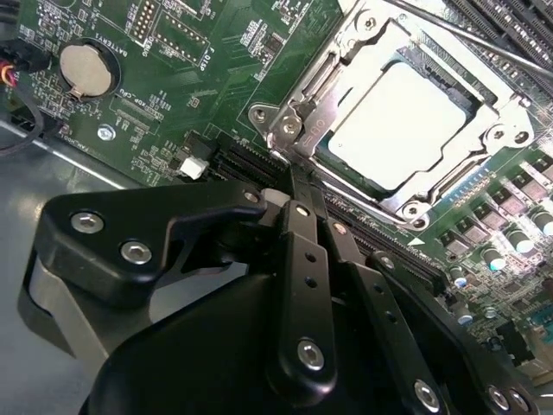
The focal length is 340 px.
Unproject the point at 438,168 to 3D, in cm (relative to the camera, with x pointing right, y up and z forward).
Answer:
(7.0, 1.6, 14.5)

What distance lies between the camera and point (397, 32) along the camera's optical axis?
0.117 meters

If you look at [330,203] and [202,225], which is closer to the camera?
[202,225]

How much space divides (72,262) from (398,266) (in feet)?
0.322

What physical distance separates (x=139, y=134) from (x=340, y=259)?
0.344 feet

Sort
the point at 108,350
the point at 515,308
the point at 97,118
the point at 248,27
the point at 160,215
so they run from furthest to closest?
the point at 515,308, the point at 97,118, the point at 248,27, the point at 160,215, the point at 108,350

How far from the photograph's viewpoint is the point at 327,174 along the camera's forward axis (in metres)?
0.153

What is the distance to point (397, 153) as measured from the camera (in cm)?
14.1

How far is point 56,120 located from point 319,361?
0.496ft

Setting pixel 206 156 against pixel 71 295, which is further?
pixel 206 156

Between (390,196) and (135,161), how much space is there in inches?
4.66

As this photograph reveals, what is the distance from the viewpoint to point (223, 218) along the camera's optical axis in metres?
0.099

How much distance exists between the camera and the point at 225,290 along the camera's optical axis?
0.256ft

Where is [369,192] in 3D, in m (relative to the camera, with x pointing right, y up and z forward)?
(0.044, 0.006, 0.158)

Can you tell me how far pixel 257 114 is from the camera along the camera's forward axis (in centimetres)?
14.5

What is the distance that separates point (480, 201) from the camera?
0.524 ft

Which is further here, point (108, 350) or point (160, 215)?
point (160, 215)

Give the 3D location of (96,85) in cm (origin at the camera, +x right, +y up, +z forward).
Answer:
(-7.1, 4.8, 13.5)

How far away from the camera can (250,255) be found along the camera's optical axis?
11.2 cm

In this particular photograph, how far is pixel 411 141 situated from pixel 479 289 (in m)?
0.109

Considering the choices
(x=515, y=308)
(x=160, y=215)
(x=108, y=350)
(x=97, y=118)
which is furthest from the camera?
(x=515, y=308)

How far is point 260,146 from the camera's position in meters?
0.152

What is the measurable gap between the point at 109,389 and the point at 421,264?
0.162 m
